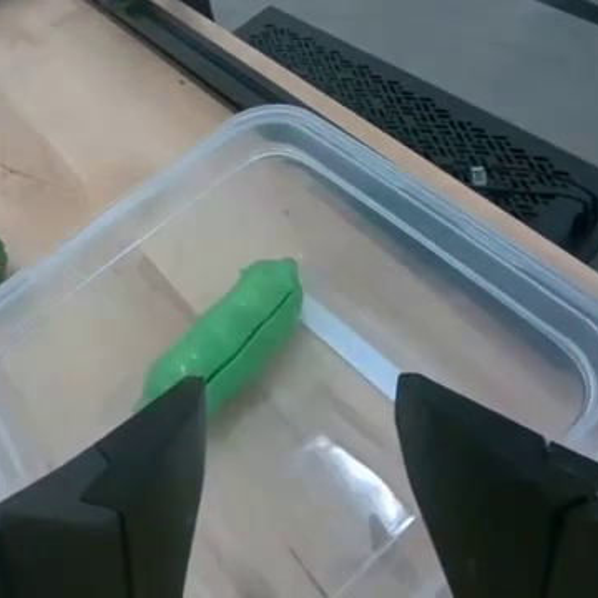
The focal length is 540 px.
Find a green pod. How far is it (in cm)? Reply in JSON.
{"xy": [223, 339], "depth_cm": 21.3}
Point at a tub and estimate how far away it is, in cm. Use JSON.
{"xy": [582, 339], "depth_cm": 15.5}
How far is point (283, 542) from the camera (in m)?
0.20
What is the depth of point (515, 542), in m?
0.07
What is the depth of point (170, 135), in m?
0.32
